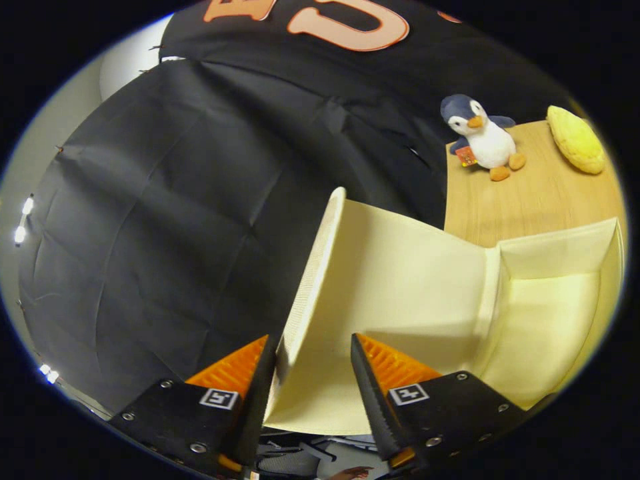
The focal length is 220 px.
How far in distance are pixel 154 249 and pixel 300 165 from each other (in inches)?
20.79

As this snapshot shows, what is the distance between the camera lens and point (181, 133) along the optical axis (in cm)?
51.9

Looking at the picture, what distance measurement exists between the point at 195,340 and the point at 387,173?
898 mm

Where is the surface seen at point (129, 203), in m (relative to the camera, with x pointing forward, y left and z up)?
(0.441, 0.539, 0.131)

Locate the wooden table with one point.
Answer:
(515,207)

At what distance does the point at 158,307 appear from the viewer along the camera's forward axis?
44.8cm

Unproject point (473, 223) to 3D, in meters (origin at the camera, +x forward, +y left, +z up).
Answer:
(0.378, -0.321, 0.043)

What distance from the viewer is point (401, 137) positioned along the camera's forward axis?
2.273ft

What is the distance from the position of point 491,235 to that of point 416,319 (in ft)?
1.04

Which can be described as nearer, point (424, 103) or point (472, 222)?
point (472, 222)

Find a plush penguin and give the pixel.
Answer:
(485, 137)

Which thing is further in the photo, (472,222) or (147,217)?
(147,217)

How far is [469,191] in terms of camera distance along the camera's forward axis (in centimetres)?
41.0

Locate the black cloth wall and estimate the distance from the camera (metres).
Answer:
(161,233), 0.481 metres

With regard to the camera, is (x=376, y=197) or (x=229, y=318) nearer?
(x=229, y=318)

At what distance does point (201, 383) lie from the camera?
0.234 ft

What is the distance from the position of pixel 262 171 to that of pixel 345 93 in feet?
1.43

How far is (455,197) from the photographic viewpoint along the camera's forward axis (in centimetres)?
44.2

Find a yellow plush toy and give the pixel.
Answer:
(576, 140)

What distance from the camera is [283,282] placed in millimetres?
615

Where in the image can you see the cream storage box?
[549, 320]

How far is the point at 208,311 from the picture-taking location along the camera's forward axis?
512mm
